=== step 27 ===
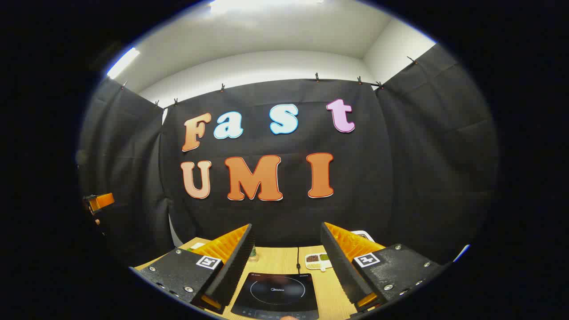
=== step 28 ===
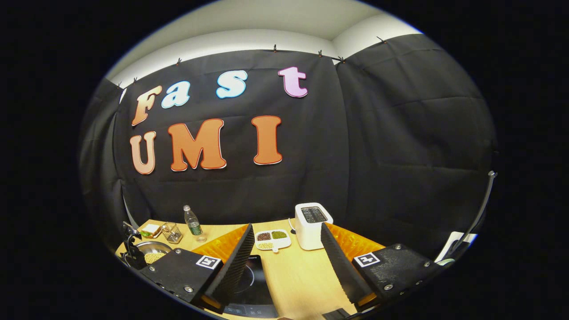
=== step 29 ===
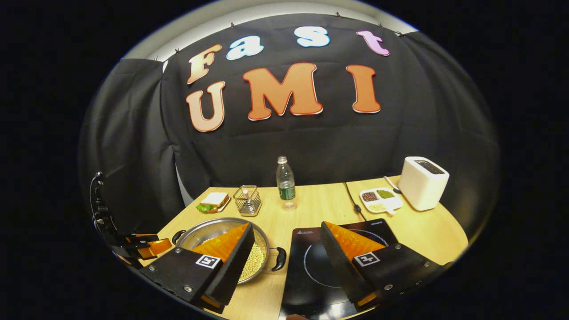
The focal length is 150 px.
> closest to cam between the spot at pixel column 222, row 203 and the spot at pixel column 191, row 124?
the spot at pixel column 222, row 203
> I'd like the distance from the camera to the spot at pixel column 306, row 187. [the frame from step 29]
0.662 meters
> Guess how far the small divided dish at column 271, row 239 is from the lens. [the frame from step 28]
0.530 meters
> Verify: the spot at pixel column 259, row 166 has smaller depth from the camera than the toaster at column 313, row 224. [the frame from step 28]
no
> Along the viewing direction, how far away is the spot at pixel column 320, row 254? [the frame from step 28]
0.420 meters
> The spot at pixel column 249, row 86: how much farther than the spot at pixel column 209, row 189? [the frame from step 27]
0.131 meters
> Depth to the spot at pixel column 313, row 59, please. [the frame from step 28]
0.825 meters
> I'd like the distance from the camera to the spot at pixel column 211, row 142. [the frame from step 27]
0.903 meters
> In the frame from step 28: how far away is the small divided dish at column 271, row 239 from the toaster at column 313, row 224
0.237 meters
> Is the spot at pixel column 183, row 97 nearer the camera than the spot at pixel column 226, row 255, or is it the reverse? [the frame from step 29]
the spot at pixel column 226, row 255
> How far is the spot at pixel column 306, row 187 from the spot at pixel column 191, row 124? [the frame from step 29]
0.770 meters
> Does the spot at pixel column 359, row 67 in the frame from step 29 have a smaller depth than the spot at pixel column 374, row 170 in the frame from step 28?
yes
